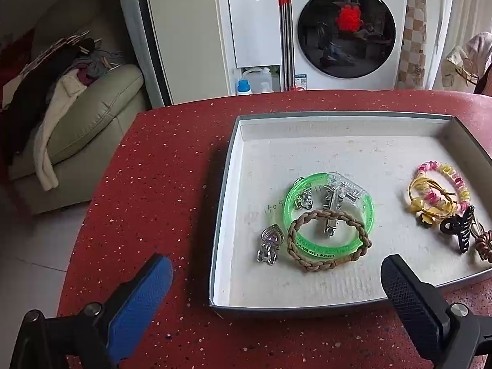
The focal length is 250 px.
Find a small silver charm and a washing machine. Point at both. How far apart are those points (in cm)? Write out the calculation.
Small silver charm: pixel (272, 236), depth ≈ 19.7 cm
Washing machine: pixel (349, 0), depth ≈ 89.6 cm
Offset across the image ≈ 94.1 cm
Depth offset = 89.6 - 19.7 = 69.9 cm
Straight-line distance = √(offset across the image² + depth offset²) = √(94.1² + 69.9²) = 117.2 cm
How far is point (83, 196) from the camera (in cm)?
80.7
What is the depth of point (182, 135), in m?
0.328
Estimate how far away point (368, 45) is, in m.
1.057
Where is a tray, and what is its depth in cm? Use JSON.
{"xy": [379, 150], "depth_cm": 27.6}
